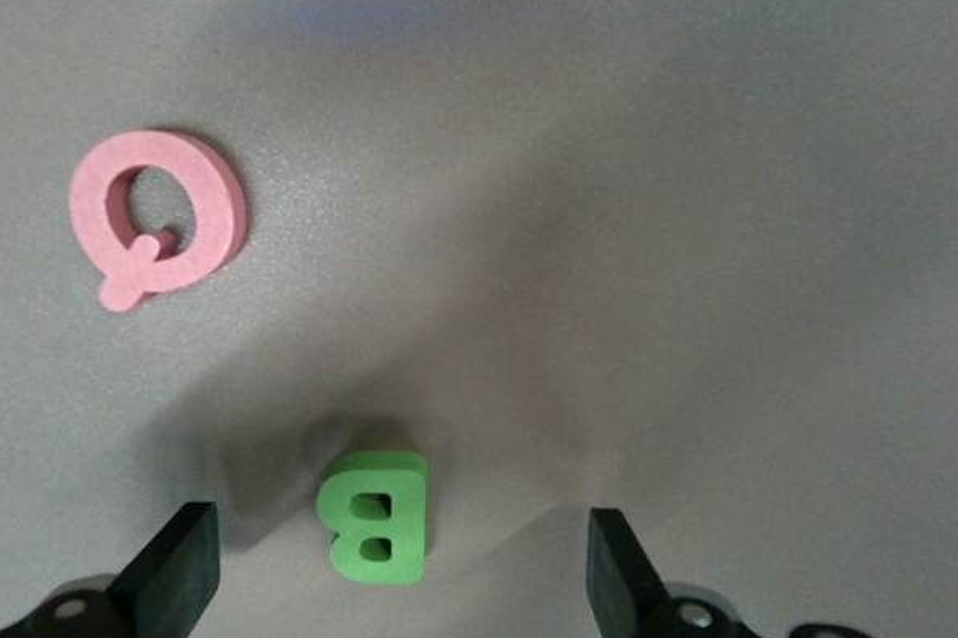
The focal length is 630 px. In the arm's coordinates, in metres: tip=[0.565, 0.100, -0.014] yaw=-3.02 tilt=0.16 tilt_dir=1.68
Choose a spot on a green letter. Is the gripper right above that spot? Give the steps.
Green letter: at (371, 497)
Where the gripper would land: (404, 538)
Error right in the image ≈ -0.007 m
Error up in the image ≈ 0.019 m
Image right, in the arm's axes = (cos(yaw), sin(yaw)) = (cos(-3.02), sin(-3.02)) = (-0.993, -0.121)
Image up, in the arm's axes = (-sin(yaw), cos(yaw)) = (0.121, -0.993)
Move = error right · image right + error up · image up = -0.007 · (-0.993, -0.121) + 0.019 · (0.121, -0.993) = (0.009, -0.018) m
Target = tip + move = (0.565, 0.100) + (0.009, -0.018) = (0.574, 0.082) m
Length of the move = √(0.009² + (-0.018)²) = 0.02012 m
Lined up (within 0.02 m)? 0.02012 ≥ 0.02, so no
